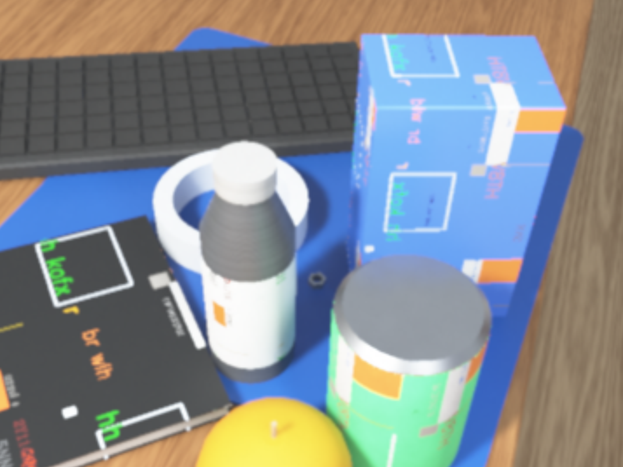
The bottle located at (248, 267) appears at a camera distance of 0.426 m.
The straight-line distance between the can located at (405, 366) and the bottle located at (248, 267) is 0.100 m.
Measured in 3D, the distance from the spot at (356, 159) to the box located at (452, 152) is 0.078 m.
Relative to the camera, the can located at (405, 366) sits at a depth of 0.370 m.
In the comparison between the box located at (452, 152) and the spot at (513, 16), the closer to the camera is the box located at (452, 152).
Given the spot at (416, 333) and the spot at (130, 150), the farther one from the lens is the spot at (130, 150).
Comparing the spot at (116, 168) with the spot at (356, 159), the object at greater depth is the spot at (116, 168).
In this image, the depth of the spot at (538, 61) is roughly 0.450 m.
